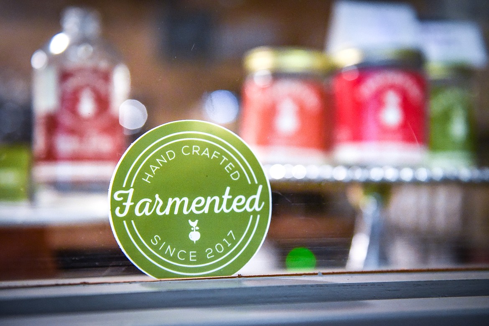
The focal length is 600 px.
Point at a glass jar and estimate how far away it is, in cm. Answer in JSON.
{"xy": [380, 108], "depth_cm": 51.8}
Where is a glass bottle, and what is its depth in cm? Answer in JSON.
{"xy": [77, 105], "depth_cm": 52.3}
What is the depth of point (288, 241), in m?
0.417
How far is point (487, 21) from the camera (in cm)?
63.5
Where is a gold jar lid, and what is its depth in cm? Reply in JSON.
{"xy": [379, 57], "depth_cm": 52.1}
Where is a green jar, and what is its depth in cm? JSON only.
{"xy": [451, 116], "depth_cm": 57.7}
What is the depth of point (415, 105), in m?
0.520
